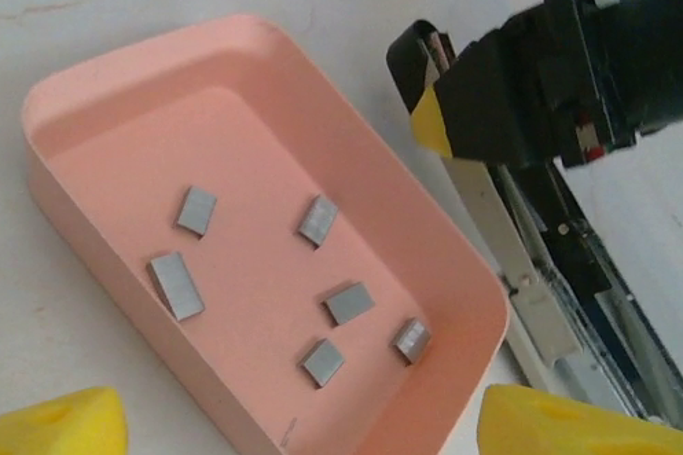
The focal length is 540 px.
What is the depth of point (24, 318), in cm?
18.0
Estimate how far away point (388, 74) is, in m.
0.349
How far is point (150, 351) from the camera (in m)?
0.195
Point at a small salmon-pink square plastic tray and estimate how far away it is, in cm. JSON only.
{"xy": [215, 106], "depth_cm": 26.1}
